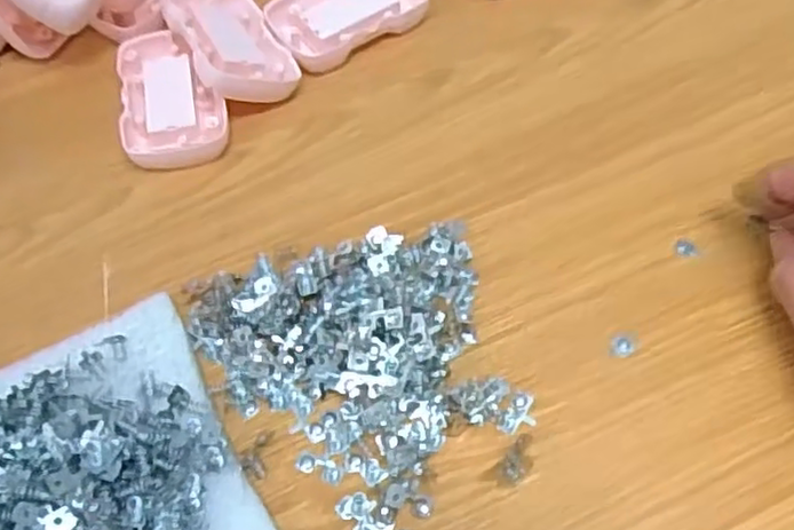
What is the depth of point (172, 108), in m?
0.41
